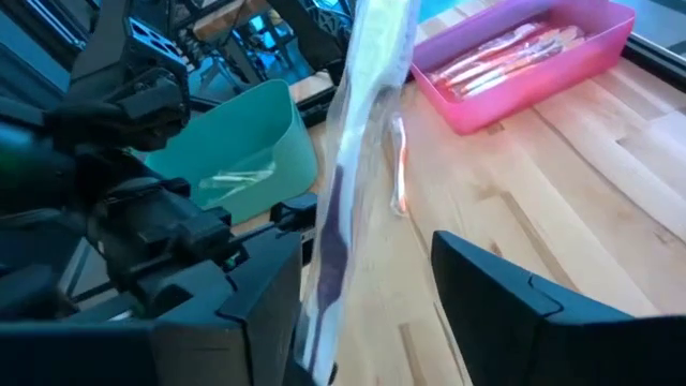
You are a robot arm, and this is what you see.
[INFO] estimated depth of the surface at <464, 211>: 42 centimetres.
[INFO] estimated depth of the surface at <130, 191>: 19 centimetres.
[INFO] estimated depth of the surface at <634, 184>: 36 centimetres.
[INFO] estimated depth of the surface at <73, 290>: 209 centimetres.
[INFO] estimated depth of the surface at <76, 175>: 20 centimetres.
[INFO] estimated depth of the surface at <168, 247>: 17 centimetres.
